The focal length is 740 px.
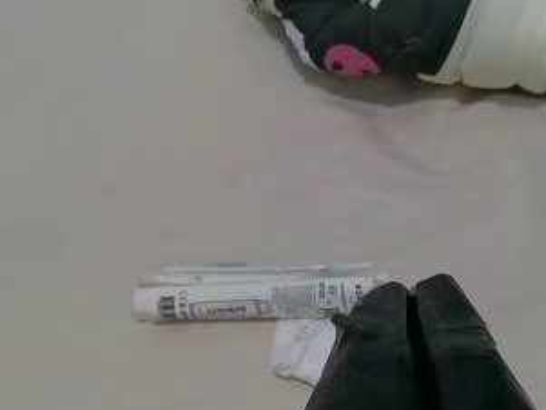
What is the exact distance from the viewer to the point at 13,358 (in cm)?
41.7

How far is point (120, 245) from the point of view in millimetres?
454

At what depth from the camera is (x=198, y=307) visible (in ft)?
1.320

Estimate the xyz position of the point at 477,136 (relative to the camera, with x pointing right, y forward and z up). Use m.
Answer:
(0.128, 0.451, 0.042)

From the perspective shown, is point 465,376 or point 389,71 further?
point 389,71

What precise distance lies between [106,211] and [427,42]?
0.226 metres

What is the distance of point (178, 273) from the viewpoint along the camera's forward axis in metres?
0.427

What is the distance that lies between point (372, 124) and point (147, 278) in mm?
173

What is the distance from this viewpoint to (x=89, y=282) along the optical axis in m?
0.440

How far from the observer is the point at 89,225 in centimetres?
47.0

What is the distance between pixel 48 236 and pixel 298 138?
16.9cm

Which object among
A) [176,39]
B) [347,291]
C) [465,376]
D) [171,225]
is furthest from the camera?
[176,39]

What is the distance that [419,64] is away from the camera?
17.85 inches

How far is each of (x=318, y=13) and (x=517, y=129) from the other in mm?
149

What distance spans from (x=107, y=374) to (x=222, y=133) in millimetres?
181

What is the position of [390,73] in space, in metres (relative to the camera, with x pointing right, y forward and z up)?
(0.076, 0.468, 0.084)

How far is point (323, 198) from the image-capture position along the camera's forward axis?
44.5 centimetres

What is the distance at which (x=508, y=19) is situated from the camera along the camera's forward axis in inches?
16.60

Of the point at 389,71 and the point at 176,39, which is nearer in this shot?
the point at 389,71

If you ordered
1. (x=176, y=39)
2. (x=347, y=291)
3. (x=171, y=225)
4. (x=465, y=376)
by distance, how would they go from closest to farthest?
(x=465, y=376)
(x=347, y=291)
(x=171, y=225)
(x=176, y=39)

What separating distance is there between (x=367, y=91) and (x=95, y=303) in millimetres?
223

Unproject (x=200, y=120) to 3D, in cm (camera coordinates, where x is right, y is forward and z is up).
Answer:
(-4.9, 51.4, 5.8)
